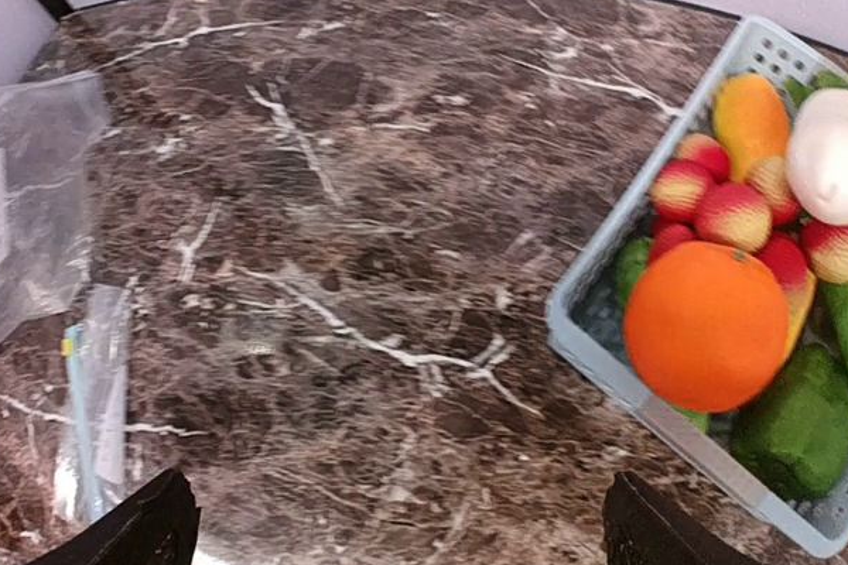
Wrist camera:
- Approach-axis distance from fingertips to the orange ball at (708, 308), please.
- 77 millimeters.
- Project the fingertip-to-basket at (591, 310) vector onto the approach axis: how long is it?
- 181 millimeters.
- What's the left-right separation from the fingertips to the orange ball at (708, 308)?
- Right by 120 millimeters.
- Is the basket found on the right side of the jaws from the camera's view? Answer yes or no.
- Yes.
